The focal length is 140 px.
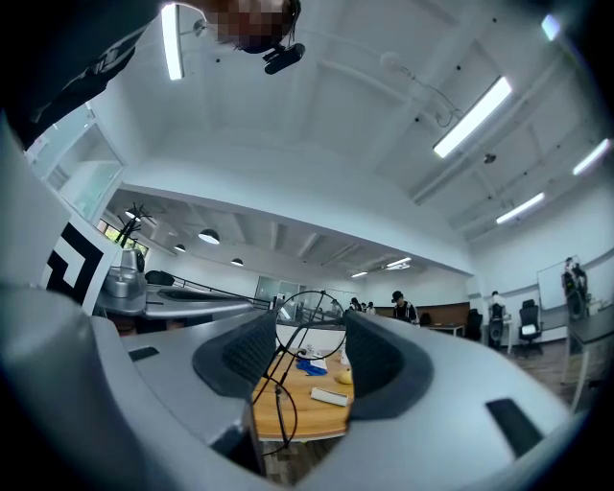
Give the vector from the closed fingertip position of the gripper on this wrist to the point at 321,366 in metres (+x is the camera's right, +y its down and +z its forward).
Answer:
(0.097, 0.787, 0.693)

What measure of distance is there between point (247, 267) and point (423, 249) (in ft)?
17.785

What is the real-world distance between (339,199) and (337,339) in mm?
1720

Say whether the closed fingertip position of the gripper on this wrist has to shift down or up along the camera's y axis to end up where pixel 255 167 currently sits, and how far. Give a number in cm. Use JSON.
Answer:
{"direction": "up", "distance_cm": 109.4}

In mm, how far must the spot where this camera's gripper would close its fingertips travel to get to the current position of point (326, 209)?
1841

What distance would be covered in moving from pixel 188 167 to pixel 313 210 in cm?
190.5

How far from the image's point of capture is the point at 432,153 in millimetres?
1729

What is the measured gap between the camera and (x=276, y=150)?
203.2 centimetres

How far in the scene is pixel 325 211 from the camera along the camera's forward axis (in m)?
1.855

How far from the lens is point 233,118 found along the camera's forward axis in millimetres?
1805

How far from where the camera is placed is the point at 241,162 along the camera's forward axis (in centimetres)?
180.5

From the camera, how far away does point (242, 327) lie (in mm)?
64

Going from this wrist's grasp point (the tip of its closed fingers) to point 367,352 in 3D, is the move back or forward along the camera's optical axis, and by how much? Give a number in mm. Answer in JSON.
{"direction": "back", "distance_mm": 40}

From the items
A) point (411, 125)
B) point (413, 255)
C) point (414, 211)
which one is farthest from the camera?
point (414, 211)

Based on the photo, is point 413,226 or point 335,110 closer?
point 335,110

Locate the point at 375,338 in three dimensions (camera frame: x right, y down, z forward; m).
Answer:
(0.034, 0.049, 0.062)

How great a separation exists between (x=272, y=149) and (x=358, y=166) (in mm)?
1497

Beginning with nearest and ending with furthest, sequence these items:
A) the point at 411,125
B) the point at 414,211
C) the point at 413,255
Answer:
the point at 411,125
the point at 413,255
the point at 414,211

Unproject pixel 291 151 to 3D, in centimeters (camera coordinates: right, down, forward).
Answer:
(-27.5, -143.4, 209.2)

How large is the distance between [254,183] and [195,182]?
0.815 meters

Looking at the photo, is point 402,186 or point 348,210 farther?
point 402,186

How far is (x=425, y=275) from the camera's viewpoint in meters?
3.997

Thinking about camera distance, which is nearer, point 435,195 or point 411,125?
point 411,125

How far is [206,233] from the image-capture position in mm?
2751

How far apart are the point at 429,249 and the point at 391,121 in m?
2.218

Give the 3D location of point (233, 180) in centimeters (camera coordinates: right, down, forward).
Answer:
(-96.7, -79.3, 168.1)

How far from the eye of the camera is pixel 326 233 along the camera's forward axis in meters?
1.891
